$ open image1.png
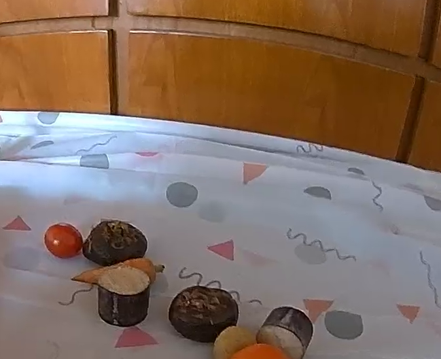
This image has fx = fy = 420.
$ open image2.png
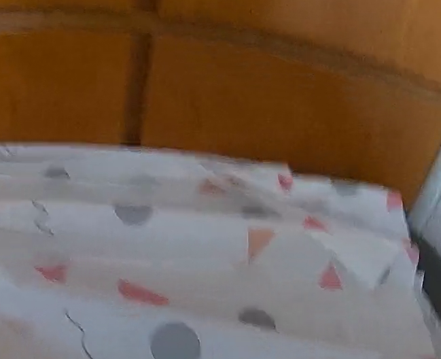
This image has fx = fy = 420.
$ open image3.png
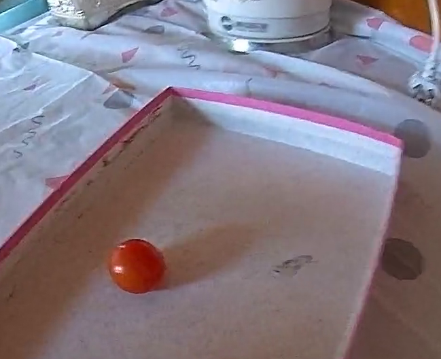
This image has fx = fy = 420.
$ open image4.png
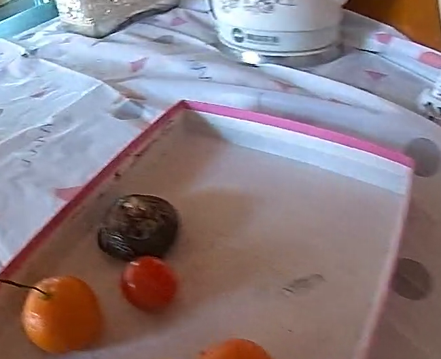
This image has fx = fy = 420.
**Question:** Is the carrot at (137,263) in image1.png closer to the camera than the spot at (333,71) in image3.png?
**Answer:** yes

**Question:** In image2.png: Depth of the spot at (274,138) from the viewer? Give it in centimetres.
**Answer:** 45.8 centimeters

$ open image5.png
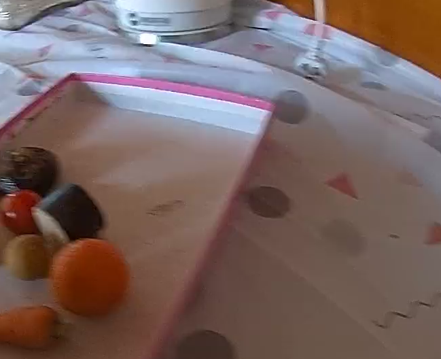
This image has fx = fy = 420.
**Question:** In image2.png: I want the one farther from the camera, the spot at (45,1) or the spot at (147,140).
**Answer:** the spot at (147,140)

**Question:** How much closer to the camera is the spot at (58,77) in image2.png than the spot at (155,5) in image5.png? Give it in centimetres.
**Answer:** 8.9 centimeters

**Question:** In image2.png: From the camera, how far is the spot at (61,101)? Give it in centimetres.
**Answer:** 39.1 centimeters

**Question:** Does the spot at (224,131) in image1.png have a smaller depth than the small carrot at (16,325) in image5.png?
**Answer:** no

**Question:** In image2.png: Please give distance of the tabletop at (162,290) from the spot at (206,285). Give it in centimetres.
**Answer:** 3.6 centimeters

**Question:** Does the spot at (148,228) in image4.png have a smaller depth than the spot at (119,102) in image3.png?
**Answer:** yes

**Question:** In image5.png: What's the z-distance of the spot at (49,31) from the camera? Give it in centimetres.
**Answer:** 54.5 centimeters

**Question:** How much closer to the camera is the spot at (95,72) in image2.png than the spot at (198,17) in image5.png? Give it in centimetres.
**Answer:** 10.4 centimeters

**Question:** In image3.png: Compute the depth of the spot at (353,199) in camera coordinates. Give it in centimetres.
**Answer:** 26.7 centimeters

